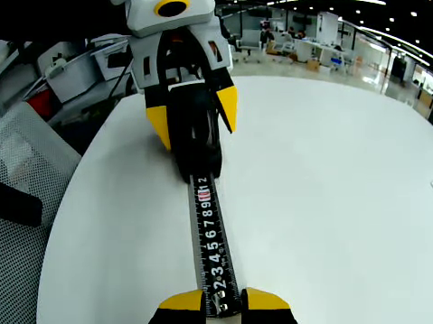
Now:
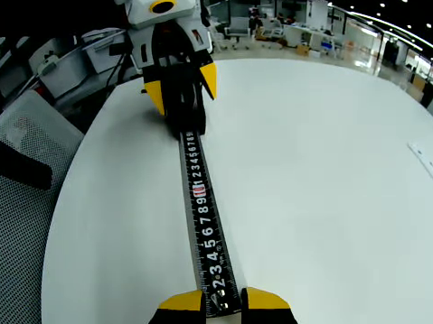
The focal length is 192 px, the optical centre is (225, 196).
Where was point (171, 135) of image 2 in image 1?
[179, 174]
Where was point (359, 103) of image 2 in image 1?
[383, 133]
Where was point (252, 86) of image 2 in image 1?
[272, 110]
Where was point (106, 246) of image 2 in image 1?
[104, 309]
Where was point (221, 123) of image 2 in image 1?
[239, 159]
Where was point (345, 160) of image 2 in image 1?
[376, 211]
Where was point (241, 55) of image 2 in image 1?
[253, 69]
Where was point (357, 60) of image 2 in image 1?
[365, 76]
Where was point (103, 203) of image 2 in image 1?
[99, 254]
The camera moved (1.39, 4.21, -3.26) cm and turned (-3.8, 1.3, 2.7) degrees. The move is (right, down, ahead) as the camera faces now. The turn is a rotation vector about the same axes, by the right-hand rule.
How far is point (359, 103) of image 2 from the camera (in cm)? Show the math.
Match in image 1: (383, 133)
Lens distortion: too large to triangulate
Estimated depth ≈ 29.3 cm
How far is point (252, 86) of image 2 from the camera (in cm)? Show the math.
Match in image 1: (272, 110)
Lens distortion: too large to triangulate
Estimated depth ≈ 31.5 cm
